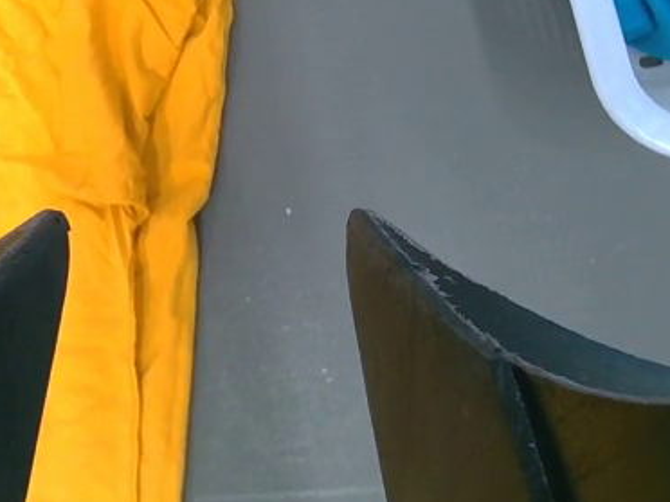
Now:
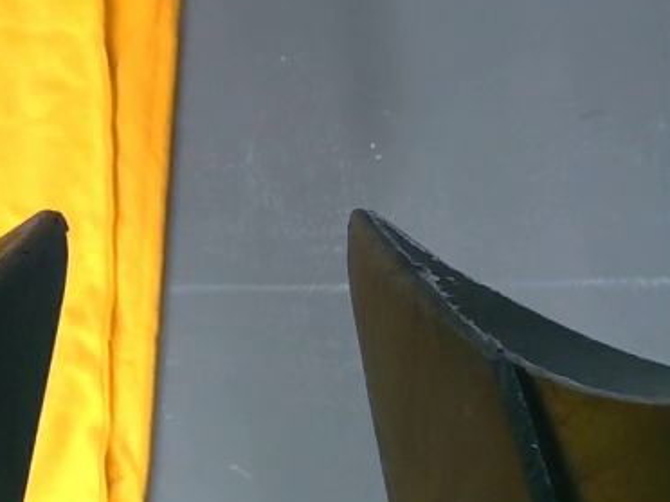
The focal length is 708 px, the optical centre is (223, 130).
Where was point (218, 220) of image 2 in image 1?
[198, 439]
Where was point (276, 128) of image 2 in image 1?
[245, 357]
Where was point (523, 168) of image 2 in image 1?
hidden
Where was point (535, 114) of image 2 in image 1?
hidden
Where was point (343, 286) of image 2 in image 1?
[308, 494]
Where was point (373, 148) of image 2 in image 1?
[326, 372]
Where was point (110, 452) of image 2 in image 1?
out of view
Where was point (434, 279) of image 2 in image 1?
on the gripper
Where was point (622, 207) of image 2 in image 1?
hidden
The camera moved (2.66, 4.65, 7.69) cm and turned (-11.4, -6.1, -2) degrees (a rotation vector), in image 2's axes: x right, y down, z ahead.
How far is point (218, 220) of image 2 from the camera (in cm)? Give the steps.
Match in image 1: (198, 439)
Lens distortion: small
Without the rotation = (198, 439) rotated by (11.4, 6.1, 2) degrees = (265, 283)
Parallax in y = 283 - 220 = 63 px
Pixels from centre = 283 - 130 = 153 px
Depth = (focal length * move down - pixels from centre * move ahead) / parallax = (708 * 4.65 - 153 * 7.69) / 63 = (3292.2 - 1176.57) / 63 = 2115.63 / 63 = 33.6 cm
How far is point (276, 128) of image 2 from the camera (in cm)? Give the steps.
Match in image 1: (245, 357)
Lens distortion: small
Without the rotation = (245, 357) rotated by (11.4, 6.1, 2) degrees = (313, 212)
Parallax in y = 212 - 128 = 84 px
Pixels from centre = 212 - 130 = 82 px
Depth = (focal length * move down - pixels from centre * move ahead) / parallax = (708 * 4.65 - 82 * 7.69) / 84 = (3292.2 - 630.58) / 84 = 2661.62 / 84 = 31.7 cm
